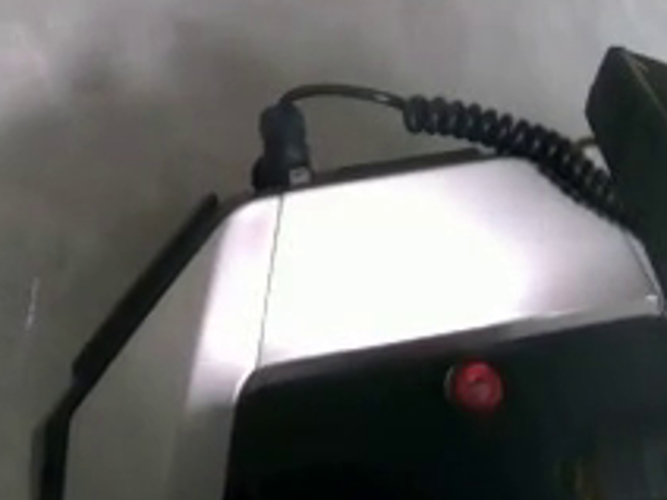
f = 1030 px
Can you tell how far the point at (117, 136) is from the camera? (Unit: cm) -> 77.9 centimetres
Could you figure out which of the point at (338, 39) and the point at (143, 312) is farther away? -> the point at (338, 39)
Quick one: depth of the point at (231, 338)? (Unit: cm) -> 53.5 centimetres
Quick one: depth of the point at (55, 193)? (Unit: cm) -> 76.6 centimetres
